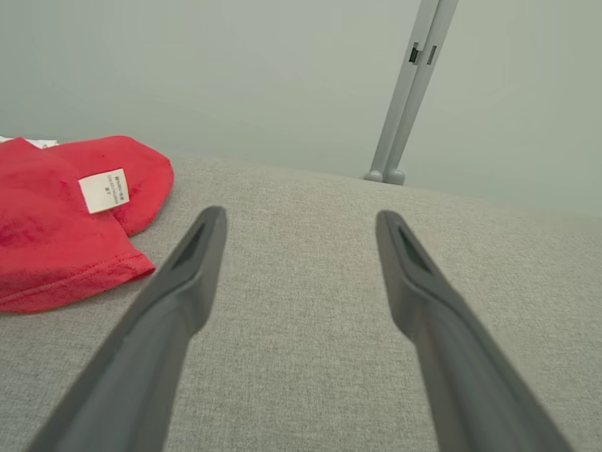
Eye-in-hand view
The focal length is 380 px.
I want the one farther from the camera, the white care label at (104, 192) or the spot at pixel (465, 245). Answer: spot at pixel (465, 245)
I want the one farther from the camera, the spot at pixel (5, 161) or the spot at pixel (89, 134). Answer: spot at pixel (89, 134)
I want the one farther from the camera, the spot at pixel (484, 29) or the spot at pixel (370, 410). Answer: spot at pixel (484, 29)
I want the one farther from the camera, the spot at pixel (306, 345) or the spot at pixel (377, 291). Answer: spot at pixel (377, 291)
